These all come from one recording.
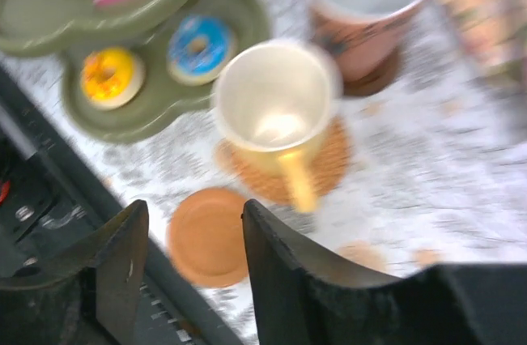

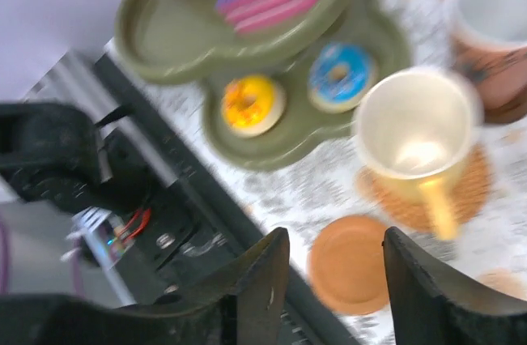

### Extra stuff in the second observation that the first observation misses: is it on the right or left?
left

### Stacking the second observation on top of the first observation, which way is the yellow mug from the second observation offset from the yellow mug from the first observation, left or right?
right

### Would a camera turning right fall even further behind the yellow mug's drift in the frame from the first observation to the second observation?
no

